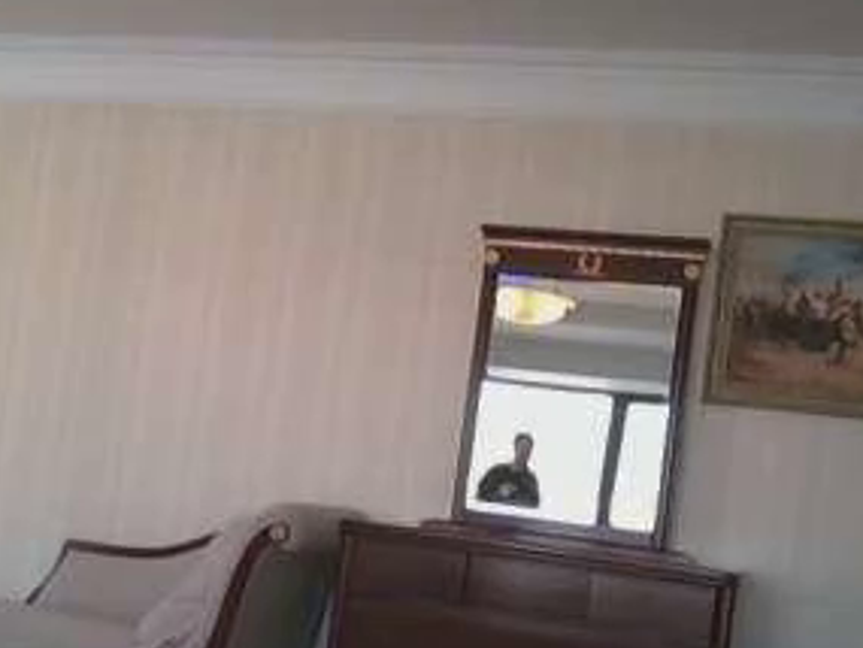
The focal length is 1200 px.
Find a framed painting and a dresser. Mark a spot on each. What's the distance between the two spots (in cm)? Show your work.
Framed painting: pixel (846, 319), depth ≈ 368.6 cm
Dresser: pixel (549, 637), depth ≈ 340.5 cm
Gap in the image plane ≈ 133.6 cm
Depth gap = 368.6 − 340.5 = 28.1 cm
Straight-line distance = √(gap in the image plane² + depth gap²) = √(133.6² + 28.1²) = 136.5 cm
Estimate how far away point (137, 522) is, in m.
4.295
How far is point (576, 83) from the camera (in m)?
3.964
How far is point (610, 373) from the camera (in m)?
3.839
